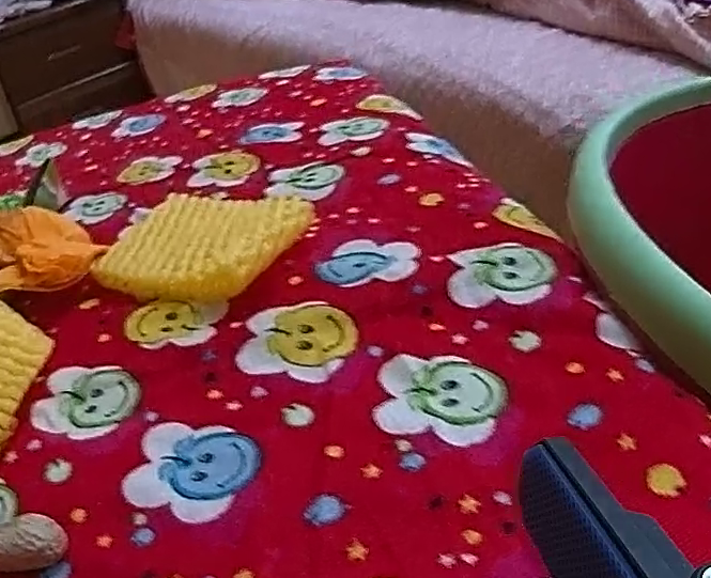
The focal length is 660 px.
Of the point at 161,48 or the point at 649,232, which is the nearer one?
the point at 649,232

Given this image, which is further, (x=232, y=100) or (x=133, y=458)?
(x=232, y=100)

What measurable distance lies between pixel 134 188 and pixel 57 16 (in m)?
1.552

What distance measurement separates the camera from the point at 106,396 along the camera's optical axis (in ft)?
0.682

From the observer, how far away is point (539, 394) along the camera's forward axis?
0.181 m

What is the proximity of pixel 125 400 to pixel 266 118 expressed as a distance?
24.0cm

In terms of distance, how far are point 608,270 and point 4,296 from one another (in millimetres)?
245

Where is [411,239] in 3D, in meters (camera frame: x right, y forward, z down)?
(0.022, 0.254, -0.019)

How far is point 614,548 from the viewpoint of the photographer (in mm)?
84

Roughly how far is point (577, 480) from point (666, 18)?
709 mm

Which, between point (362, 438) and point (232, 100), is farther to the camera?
point (232, 100)

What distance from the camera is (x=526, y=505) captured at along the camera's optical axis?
0.369 ft

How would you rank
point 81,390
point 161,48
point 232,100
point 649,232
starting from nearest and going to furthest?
point 81,390, point 649,232, point 232,100, point 161,48

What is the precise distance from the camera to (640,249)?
18.9 centimetres

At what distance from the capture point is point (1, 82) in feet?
5.067

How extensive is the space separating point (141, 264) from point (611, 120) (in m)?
0.209

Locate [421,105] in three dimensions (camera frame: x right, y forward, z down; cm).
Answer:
(8.9, 82.2, -23.2)

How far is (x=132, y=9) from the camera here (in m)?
1.636

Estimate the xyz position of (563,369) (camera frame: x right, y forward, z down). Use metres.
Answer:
(0.061, 0.186, 0.024)

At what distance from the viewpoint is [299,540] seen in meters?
0.153

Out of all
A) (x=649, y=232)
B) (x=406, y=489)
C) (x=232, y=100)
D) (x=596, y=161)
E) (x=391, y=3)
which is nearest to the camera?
(x=406, y=489)

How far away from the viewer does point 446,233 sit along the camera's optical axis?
0.827ft

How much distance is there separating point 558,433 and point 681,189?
20.0 centimetres
